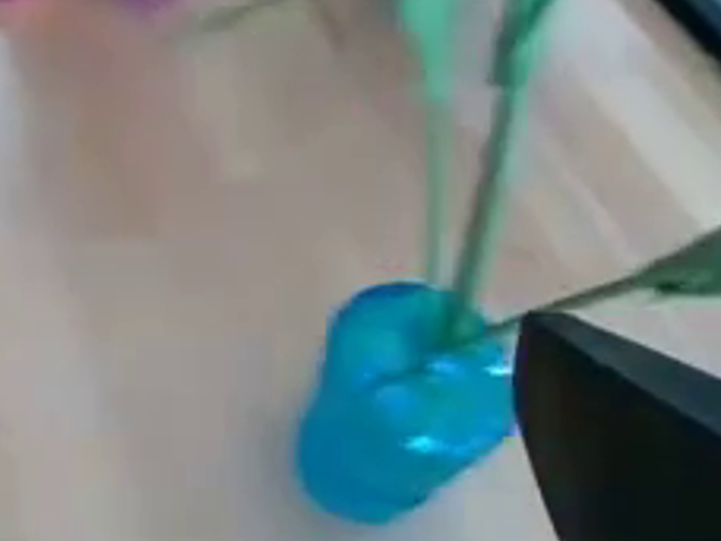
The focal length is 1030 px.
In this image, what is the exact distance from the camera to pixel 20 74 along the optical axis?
0.51m

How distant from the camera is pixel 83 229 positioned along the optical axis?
46.5 cm

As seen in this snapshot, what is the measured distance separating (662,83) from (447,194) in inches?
7.40

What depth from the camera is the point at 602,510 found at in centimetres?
10.5

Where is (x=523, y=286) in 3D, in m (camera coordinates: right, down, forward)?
(0.074, 0.006, 0.524)

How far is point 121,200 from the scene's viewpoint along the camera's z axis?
1.584 feet

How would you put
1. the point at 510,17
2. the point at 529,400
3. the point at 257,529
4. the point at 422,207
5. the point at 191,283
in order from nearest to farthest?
1. the point at 529,400
2. the point at 510,17
3. the point at 257,529
4. the point at 191,283
5. the point at 422,207

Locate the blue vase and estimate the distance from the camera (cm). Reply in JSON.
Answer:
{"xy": [409, 403], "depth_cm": 36.4}

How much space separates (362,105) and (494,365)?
241mm

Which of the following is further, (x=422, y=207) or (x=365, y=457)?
(x=422, y=207)

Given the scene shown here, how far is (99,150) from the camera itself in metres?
0.50

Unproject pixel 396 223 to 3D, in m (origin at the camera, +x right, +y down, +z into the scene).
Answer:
(0.016, -0.024, 0.527)

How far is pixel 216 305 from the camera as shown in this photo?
0.46 meters

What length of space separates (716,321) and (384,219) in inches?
6.47

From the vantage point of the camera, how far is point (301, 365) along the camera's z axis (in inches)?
18.00

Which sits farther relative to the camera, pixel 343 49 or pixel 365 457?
pixel 343 49

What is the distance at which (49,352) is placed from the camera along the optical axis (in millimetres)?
420

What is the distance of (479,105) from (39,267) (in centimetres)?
27.4
